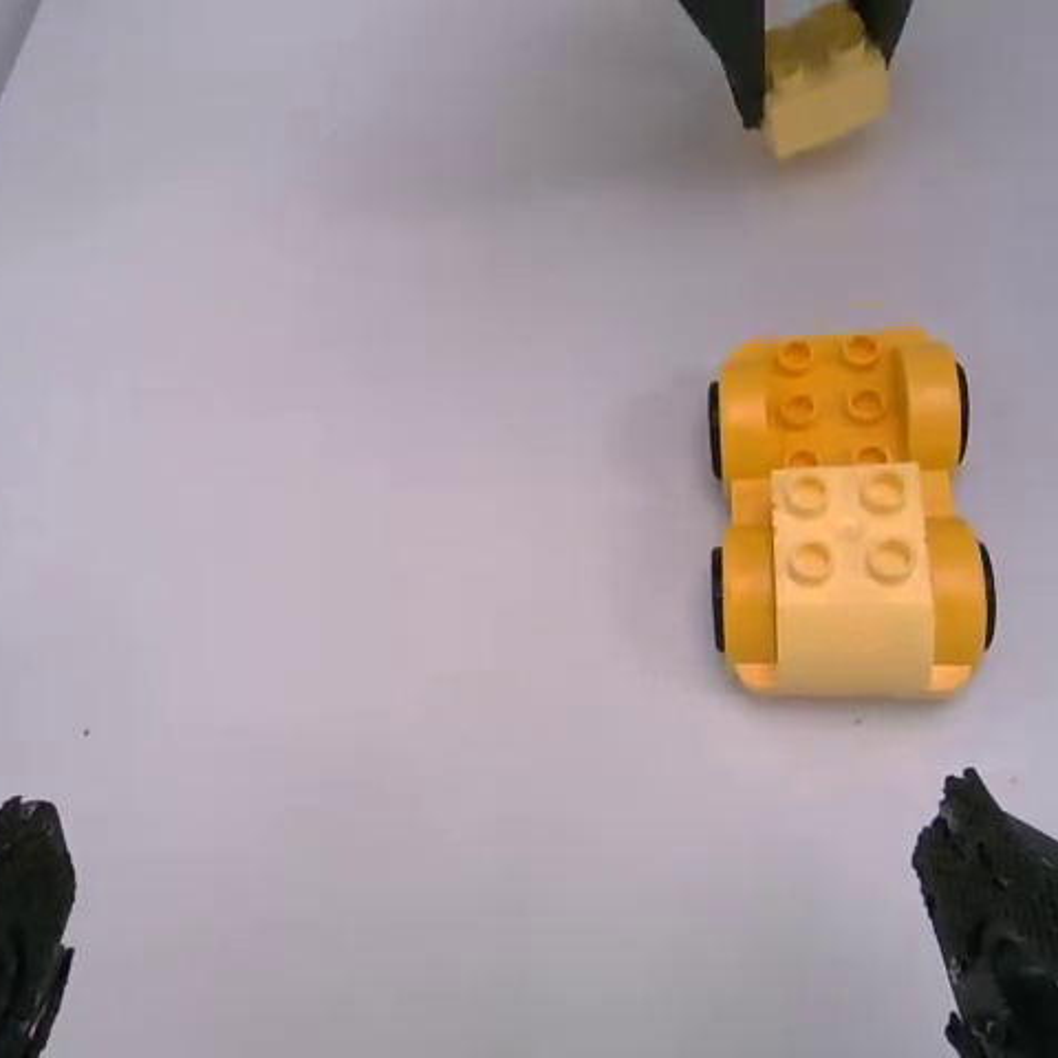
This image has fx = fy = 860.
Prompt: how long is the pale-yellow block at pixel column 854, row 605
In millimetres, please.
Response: 51 mm, roughly.

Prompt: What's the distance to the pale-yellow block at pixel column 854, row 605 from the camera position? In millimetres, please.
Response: It's 184 mm away.

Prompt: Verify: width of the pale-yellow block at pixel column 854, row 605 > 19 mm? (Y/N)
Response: Y

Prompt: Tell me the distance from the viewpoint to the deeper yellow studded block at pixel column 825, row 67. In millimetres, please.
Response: It's 242 mm away.

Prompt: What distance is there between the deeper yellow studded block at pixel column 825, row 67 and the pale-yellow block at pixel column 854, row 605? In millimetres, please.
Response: Roughly 160 mm in a straight line.

